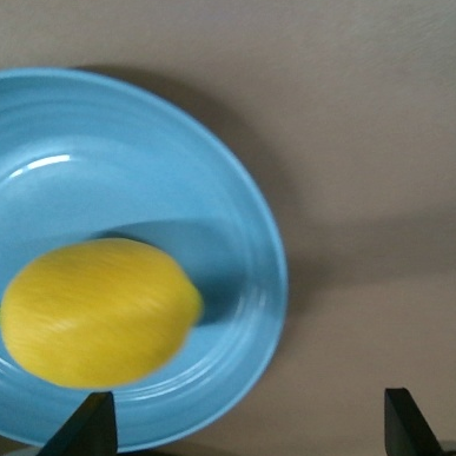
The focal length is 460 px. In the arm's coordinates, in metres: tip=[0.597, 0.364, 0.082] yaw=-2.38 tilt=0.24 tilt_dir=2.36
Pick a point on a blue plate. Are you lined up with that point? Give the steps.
Blue plate: at (28, 162)
Where the gripper would land: (257, 304)
Gap right in the image ≈ -0.102 m
Gap up in the image ≈ 0.071 m
Image right, in the arm's axes = (cos(yaw), sin(yaw)) = (cos(-2.38), sin(-2.38)) = (-0.724, -0.690)
Image up, in the arm's axes = (-sin(yaw), cos(yaw)) = (0.690, -0.724)
Move = gap right * image right + gap up * image up = -0.102 * (-0.724, -0.690) + 0.071 * (0.690, -0.724) = (0.123, 0.019) m
Target = tip + move = (0.597, 0.364) + (0.123, 0.019) = (0.720, 0.383) m
Distance to move = sqrt(0.123^2 + 0.019^2) = 0.124 m
Lined up (within 0.02 m)? 0.124 >= 0.02, so no
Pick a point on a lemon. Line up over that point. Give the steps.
Lemon: at (99, 310)
Where the gripper would land: (257, 304)
Gap right in the image ≈ -0.059 m
Gap up in the image ≈ 0.023 m
Image right, in the arm's axes = (cos(yaw), sin(yaw)) = (cos(-2.38), sin(-2.38)) = (-0.724, -0.690)
Image up, in the arm's axes = (-sin(yaw), cos(yaw)) = (0.690, -0.724)
Move = gap right * image right + gap up * image up = -0.059 * (-0.724, -0.690) + 0.023 * (0.690, -0.724) = (0.059, 0.024) m
Target = tip + move = (0.597, 0.364) + (0.059, 0.024) = (0.656, 0.388) m
Distance to move = sqrt(0.059^2 + 0.024^2) = 0.064 m
Lined up before moving (within 0.02 m)? 0.064 >= 0.02, so no
